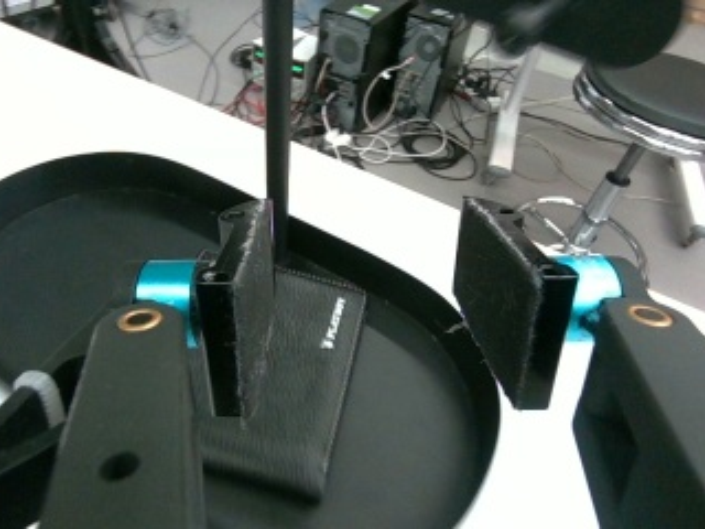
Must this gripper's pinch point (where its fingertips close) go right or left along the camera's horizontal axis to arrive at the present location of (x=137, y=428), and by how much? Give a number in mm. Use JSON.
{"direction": "left", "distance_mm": 28}

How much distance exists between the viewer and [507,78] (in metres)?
1.844

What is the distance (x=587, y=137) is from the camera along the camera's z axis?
1716 mm

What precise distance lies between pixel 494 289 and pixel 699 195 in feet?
5.532

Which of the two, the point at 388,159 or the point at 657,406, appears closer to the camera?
the point at 657,406

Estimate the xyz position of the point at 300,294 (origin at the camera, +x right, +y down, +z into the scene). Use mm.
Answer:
(-28, 16, 251)

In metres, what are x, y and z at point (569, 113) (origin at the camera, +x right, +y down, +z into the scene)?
(0.804, -0.562, 1.821)

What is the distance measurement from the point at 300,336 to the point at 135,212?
139 mm

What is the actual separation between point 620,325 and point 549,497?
17.7cm

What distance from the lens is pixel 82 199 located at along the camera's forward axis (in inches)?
11.39

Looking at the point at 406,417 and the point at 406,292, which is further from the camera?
the point at 406,292

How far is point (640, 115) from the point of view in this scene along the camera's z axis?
788mm

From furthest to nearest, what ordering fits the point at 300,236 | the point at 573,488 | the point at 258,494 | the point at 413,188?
the point at 413,188, the point at 300,236, the point at 573,488, the point at 258,494

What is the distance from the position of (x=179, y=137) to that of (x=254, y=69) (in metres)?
1.705

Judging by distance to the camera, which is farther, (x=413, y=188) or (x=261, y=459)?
(x=413, y=188)

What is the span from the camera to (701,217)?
1.382m

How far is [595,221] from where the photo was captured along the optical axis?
1.071 metres

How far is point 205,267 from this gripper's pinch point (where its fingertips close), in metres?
0.040

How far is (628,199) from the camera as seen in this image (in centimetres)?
150.2

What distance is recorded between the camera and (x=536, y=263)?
89 mm

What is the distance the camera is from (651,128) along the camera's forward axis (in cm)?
78.6

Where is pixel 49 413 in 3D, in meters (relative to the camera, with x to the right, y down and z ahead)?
(-0.047, 0.023, 0.071)

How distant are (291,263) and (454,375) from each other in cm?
10.8

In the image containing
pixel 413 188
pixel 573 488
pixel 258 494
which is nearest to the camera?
pixel 258 494

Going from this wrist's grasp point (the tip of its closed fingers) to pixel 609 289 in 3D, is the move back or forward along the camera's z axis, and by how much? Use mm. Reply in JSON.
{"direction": "back", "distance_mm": 26}

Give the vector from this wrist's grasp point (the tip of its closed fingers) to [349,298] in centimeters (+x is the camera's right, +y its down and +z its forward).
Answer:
(-0.5, 1.0, 14.1)

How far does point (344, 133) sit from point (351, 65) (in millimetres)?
207
